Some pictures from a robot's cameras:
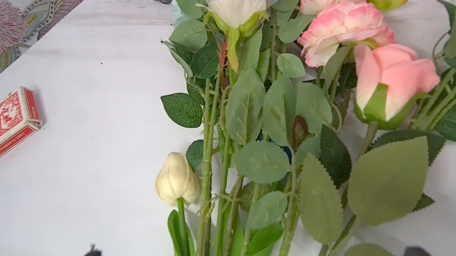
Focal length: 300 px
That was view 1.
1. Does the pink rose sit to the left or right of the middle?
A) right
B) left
A) right
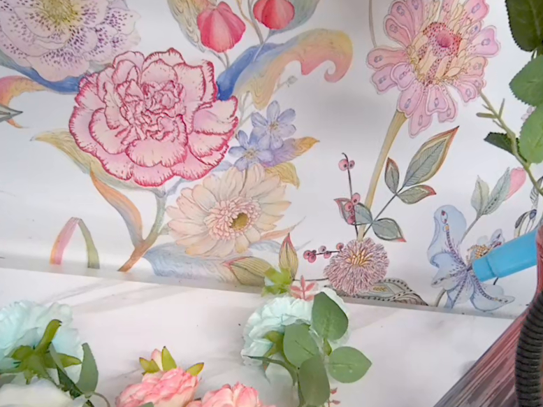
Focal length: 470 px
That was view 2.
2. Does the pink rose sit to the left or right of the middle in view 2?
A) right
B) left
B) left
